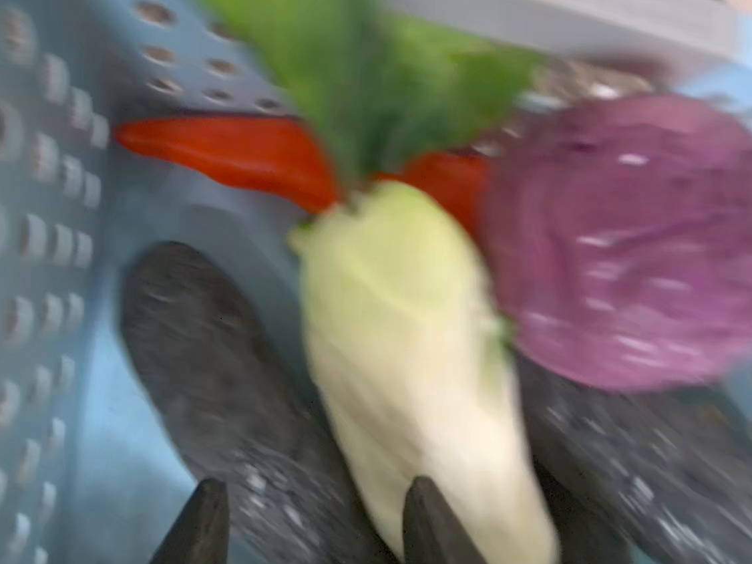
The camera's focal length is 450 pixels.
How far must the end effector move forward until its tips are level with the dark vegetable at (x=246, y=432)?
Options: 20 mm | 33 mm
20 mm
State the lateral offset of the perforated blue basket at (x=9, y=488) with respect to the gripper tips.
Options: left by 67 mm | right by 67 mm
left by 67 mm
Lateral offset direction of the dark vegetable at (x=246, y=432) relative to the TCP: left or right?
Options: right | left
left
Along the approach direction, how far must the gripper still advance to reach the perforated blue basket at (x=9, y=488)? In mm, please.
7 mm
